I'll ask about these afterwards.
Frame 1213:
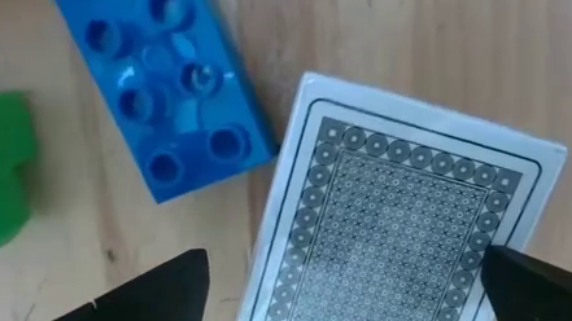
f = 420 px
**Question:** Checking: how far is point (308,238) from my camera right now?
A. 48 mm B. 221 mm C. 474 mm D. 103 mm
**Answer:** D

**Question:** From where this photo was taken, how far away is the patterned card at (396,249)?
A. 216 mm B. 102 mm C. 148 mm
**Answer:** B

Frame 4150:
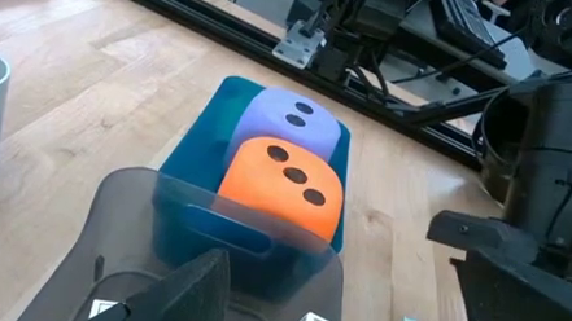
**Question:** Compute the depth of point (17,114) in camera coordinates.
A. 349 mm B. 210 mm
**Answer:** A

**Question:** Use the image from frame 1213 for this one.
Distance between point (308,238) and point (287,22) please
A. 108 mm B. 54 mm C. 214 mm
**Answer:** B

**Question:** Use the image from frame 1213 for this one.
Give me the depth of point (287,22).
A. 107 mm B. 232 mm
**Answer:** A

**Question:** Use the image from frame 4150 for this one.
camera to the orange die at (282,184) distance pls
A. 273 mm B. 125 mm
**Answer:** A

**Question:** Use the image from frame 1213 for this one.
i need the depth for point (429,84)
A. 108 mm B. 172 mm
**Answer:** A

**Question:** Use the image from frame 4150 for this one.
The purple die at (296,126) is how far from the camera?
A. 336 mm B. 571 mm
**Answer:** A

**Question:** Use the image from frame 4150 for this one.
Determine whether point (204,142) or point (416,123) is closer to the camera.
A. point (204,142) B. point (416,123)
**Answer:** A

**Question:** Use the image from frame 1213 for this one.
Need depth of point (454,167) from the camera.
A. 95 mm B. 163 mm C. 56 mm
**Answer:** A

